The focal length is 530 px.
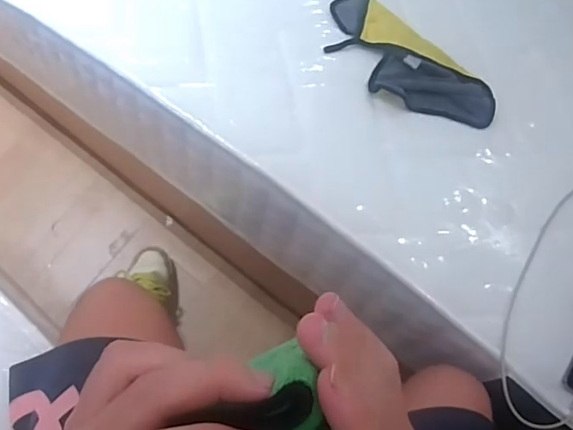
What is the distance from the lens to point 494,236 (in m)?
0.654

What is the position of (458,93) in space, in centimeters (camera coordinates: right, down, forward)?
(24.3, -17.2, 70.4)

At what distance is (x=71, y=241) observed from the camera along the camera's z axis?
111.6cm

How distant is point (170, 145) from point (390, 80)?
32.8cm

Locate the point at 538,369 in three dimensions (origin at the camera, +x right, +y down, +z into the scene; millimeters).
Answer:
(322, 189, 593)

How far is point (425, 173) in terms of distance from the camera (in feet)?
2.240

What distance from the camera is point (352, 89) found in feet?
2.316

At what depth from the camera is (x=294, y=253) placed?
76.2 centimetres

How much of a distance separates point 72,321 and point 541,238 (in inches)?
23.67

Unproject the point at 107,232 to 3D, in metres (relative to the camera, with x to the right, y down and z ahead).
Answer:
(-0.398, 0.037, 1.131)

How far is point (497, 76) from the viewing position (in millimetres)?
747

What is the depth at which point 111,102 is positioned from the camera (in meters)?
0.784

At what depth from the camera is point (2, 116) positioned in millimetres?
1230

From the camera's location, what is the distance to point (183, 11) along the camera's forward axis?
0.742 metres
